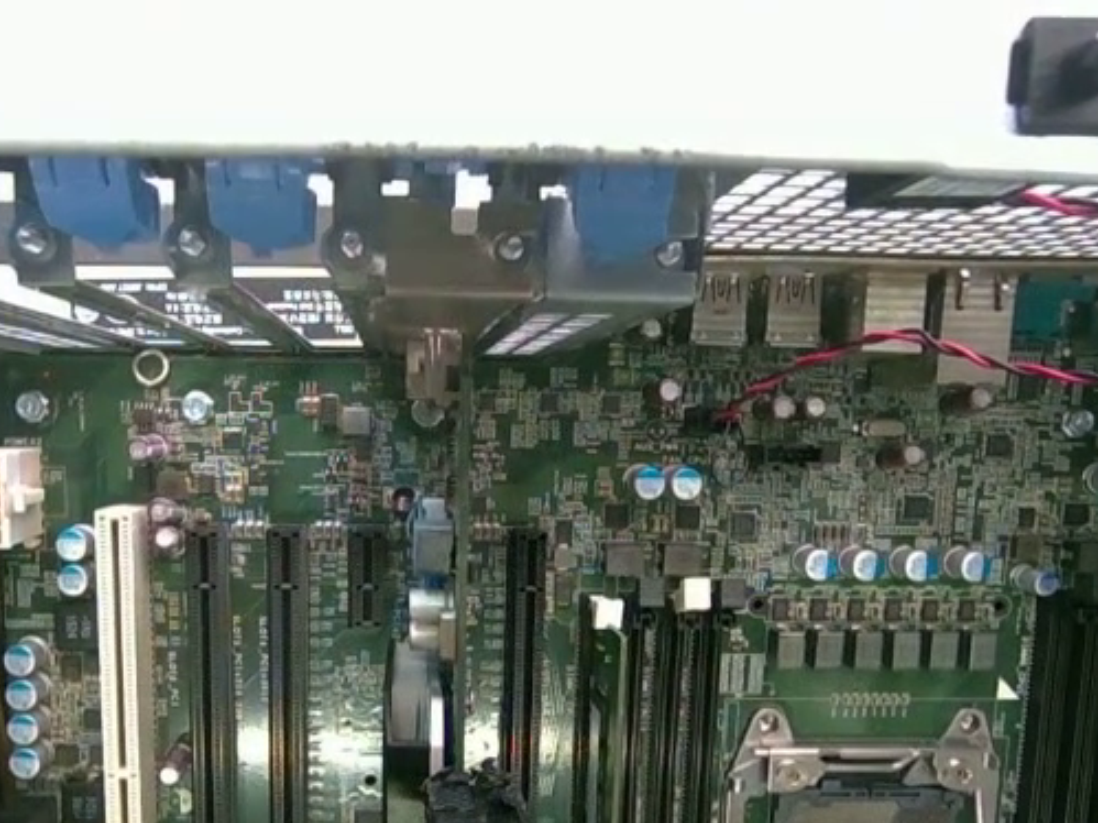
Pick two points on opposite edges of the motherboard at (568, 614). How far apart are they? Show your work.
Actual size ≈ 27.4 cm
Edges: (5, 594), (1032, 631)
Size in pixels = √((1032 - 5)² + (631 - 594)²) = 1028 px
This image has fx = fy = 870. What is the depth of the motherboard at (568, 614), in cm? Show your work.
Depth = focal length · actual size / size in pixels = 870 · 27.4 / 1028 = 23.2 cm
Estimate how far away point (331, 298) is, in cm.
13.5
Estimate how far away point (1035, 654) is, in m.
0.232
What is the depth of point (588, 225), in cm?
10.2
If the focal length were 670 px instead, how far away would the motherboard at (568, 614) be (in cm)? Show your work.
Depth = focal length · actual size / size in pixels = 670 · 27.4 / 1028 = 17.9 cm
